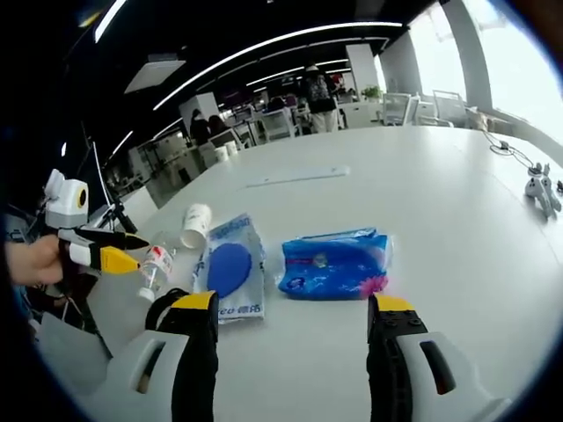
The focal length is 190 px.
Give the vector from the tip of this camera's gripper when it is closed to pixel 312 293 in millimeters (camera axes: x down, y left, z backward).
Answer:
(35, -14, -71)

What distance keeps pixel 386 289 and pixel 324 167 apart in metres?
0.41

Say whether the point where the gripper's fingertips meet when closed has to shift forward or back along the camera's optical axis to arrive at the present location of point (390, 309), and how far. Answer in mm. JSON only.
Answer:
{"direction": "back", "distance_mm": 55}

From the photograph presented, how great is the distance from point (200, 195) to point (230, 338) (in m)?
0.55

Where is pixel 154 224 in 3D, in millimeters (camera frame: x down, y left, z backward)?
(37, 490, -537)

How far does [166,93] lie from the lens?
3314mm

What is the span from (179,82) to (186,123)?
1.60 meters

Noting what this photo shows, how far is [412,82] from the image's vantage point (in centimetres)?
291.8

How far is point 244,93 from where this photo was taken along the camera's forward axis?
290.8 centimetres

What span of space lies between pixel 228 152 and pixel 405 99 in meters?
2.92

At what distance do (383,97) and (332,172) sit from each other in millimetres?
2930

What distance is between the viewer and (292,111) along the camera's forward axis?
297.5 cm

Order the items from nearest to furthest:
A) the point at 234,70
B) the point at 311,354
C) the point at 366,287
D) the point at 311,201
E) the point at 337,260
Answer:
the point at 311,354
the point at 366,287
the point at 337,260
the point at 311,201
the point at 234,70

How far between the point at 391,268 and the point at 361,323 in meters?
0.08

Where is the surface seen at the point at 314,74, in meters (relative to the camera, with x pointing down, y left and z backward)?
(-1.942, -0.335, -2.018)

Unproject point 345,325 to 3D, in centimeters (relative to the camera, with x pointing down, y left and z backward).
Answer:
(11.7, -5.8, -16.3)

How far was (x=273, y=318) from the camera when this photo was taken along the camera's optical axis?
7.55 inches

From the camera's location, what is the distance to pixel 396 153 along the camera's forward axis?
49.3 centimetres

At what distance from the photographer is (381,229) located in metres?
0.26

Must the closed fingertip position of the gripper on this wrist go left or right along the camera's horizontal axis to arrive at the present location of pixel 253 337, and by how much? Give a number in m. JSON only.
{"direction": "left", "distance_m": 0.053}

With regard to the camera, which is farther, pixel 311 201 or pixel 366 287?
pixel 311 201

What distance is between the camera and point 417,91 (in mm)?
2892

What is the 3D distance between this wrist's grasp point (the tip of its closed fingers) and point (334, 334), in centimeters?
8.3

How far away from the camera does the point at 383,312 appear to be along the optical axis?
0.07 metres

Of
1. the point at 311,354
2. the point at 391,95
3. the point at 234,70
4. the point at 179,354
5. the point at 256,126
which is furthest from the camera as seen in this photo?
the point at 234,70

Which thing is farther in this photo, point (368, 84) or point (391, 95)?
point (368, 84)
